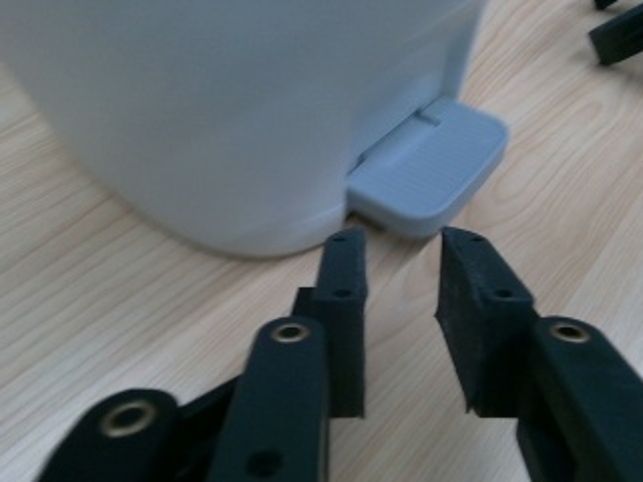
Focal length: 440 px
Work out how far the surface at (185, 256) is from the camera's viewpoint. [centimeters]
18 cm
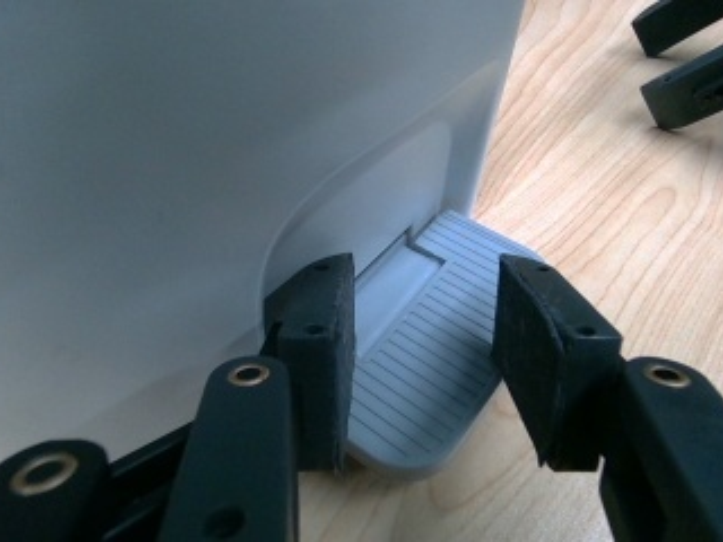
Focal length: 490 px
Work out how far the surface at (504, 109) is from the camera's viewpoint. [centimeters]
23 cm
